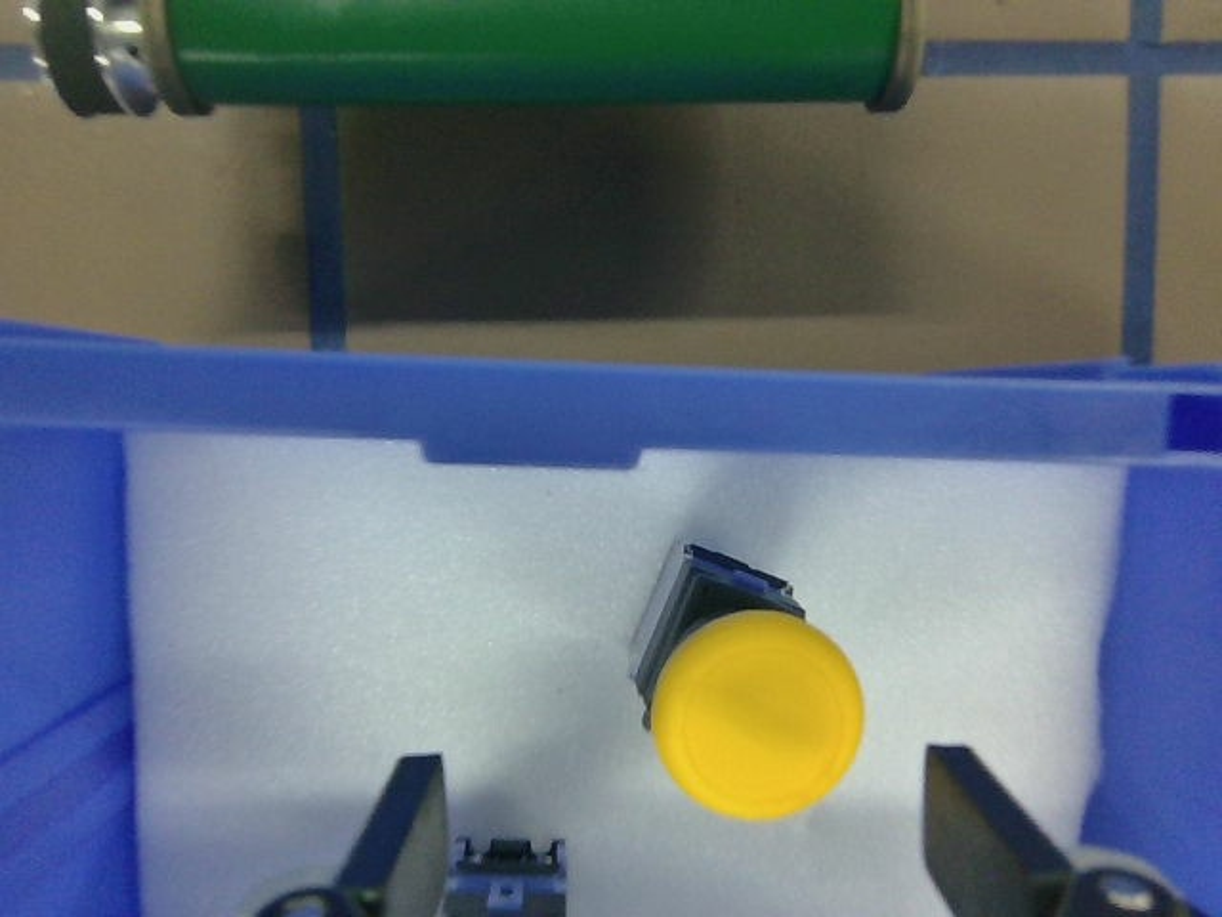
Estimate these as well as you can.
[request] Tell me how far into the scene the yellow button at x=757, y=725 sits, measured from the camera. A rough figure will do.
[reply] ~160 mm
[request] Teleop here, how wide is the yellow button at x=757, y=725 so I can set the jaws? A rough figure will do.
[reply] ~39 mm
